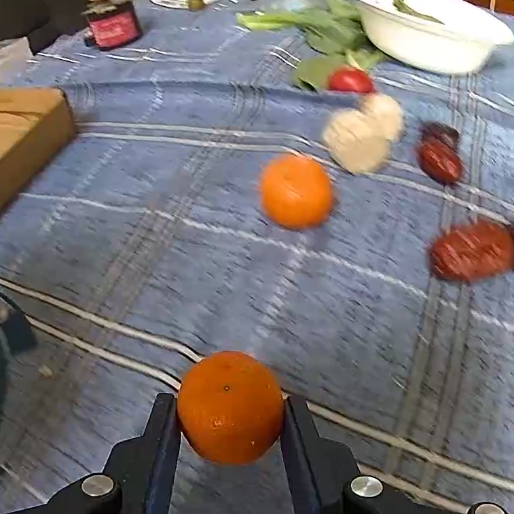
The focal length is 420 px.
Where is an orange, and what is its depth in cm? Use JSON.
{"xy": [230, 406], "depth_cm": 10.4}
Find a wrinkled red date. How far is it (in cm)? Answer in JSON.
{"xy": [479, 250], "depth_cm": 16.0}
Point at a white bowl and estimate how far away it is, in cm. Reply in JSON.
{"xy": [460, 45], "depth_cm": 23.9}
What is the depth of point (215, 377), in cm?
11.0
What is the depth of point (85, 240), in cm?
22.9
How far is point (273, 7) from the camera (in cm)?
36.5
